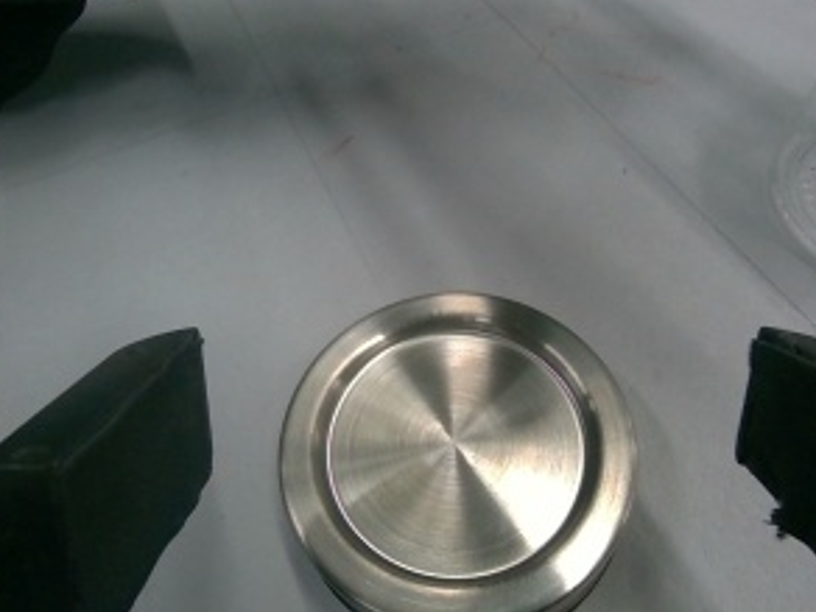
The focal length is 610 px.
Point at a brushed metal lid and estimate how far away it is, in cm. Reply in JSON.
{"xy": [456, 440], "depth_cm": 12.3}
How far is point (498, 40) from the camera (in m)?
0.228
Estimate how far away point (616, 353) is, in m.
0.151
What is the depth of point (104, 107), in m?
0.225
